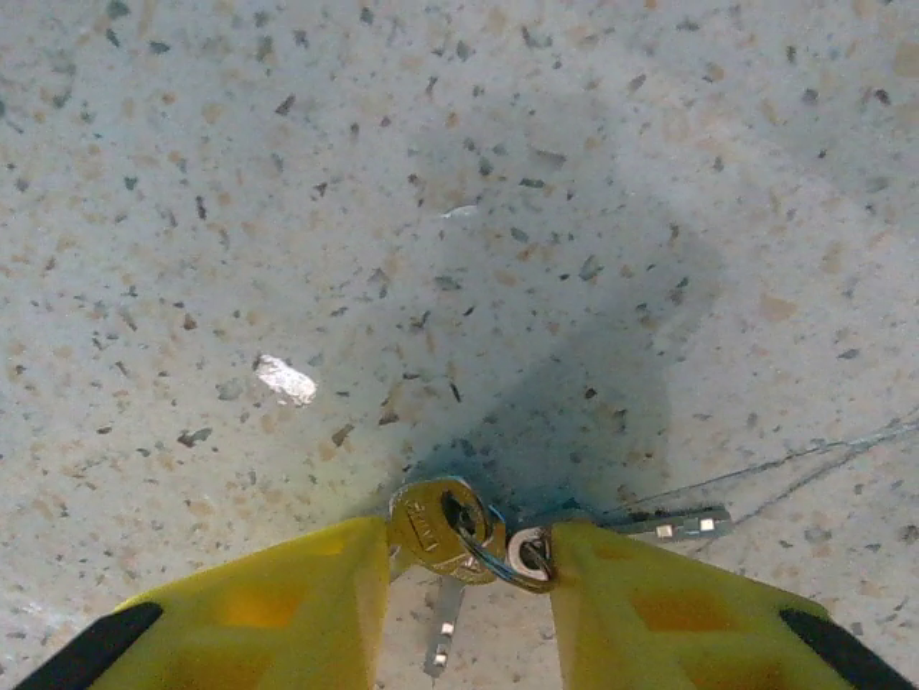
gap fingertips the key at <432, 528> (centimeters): 0.8
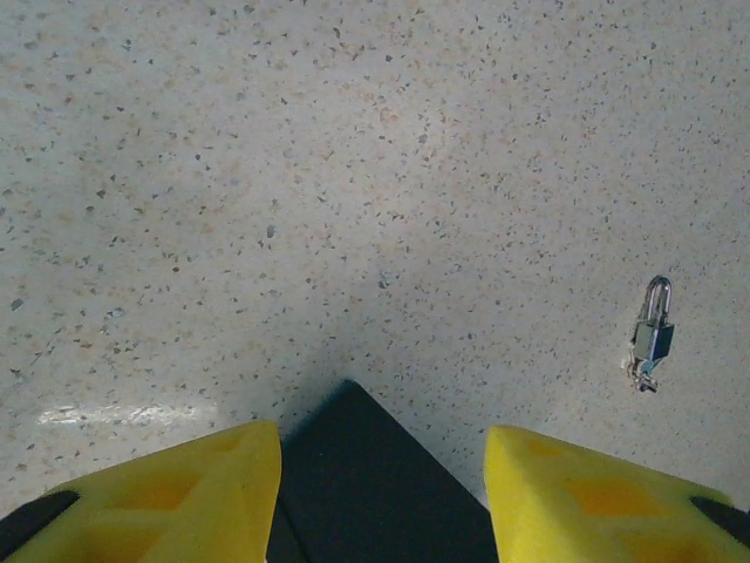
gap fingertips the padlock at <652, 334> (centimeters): 33.2
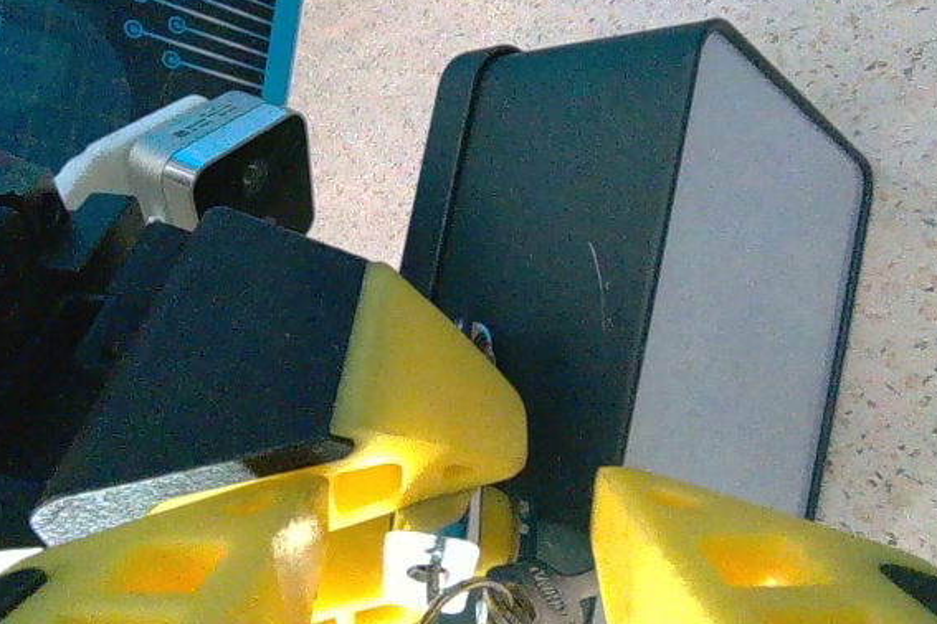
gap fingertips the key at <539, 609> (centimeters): 3.0
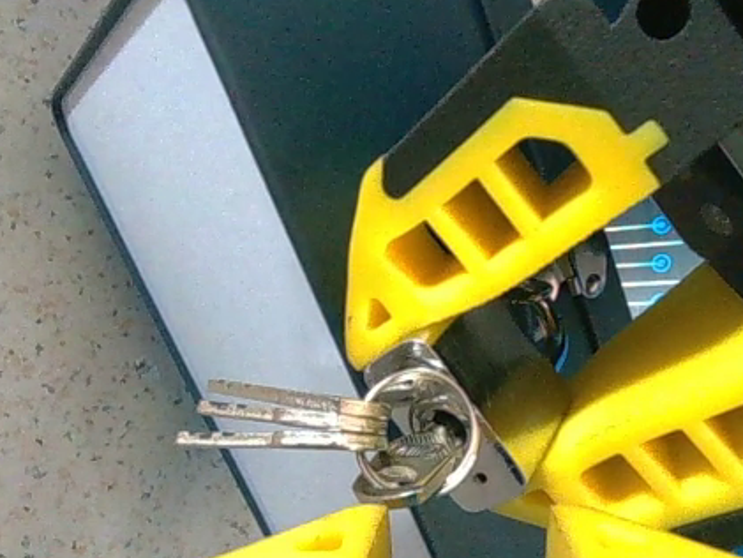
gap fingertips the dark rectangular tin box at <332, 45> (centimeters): 9.0
